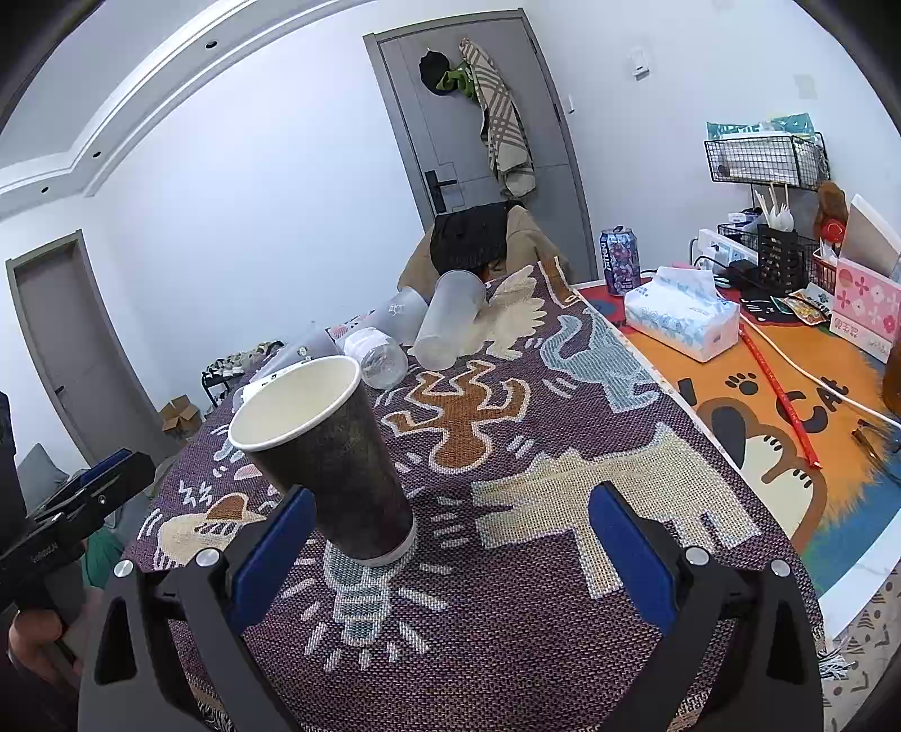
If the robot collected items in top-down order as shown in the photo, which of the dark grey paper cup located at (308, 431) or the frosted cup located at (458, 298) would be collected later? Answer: The dark grey paper cup.
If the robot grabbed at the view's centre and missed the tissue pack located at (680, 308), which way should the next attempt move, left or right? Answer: Right.
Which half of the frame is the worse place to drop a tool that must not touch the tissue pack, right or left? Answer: Right.
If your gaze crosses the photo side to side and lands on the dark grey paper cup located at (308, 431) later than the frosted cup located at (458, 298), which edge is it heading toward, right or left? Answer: Left.
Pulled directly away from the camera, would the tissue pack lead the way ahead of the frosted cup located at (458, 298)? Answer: No.
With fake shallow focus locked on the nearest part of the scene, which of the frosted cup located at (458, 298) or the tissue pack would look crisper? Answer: The tissue pack.
